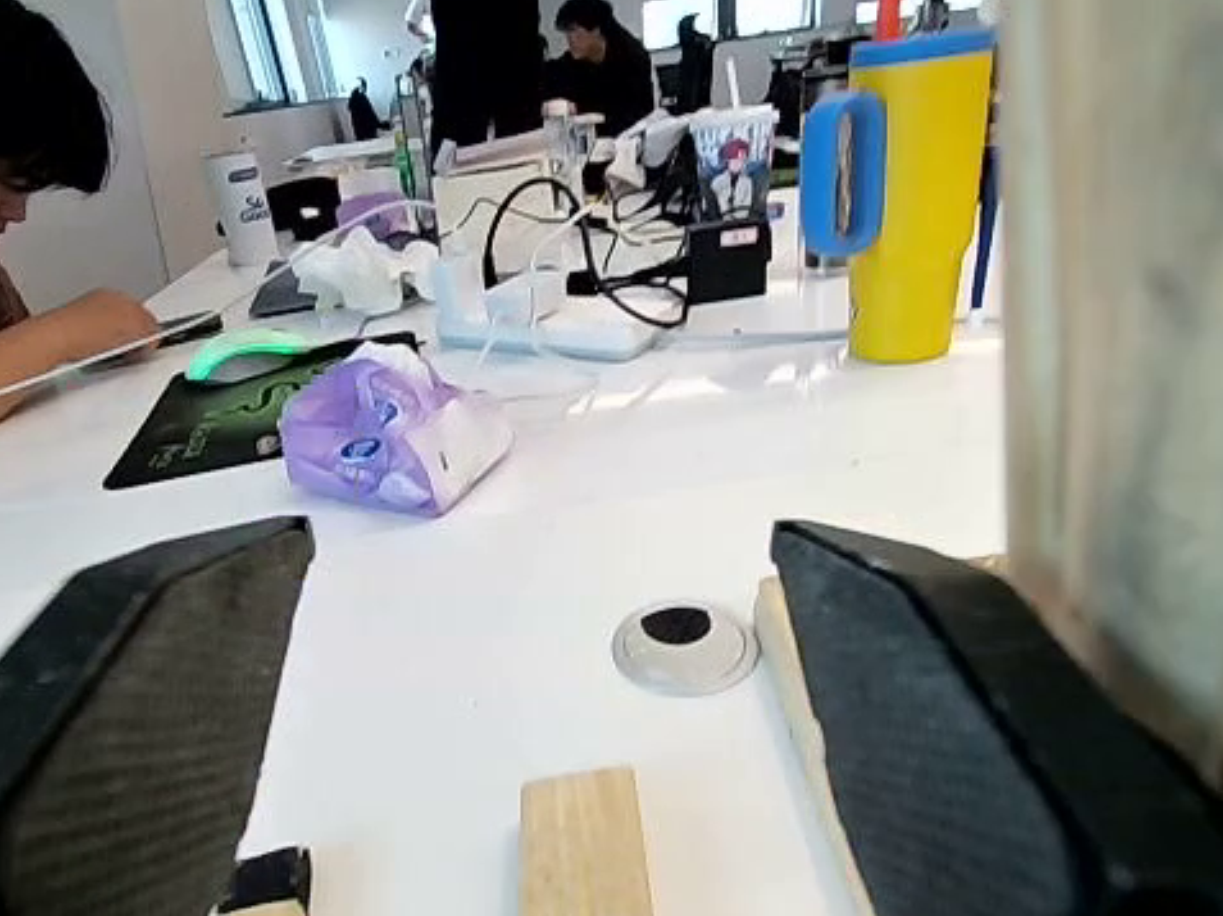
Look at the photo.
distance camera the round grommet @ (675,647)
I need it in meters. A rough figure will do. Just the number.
0.31
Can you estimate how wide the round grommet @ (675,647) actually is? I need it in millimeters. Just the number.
57
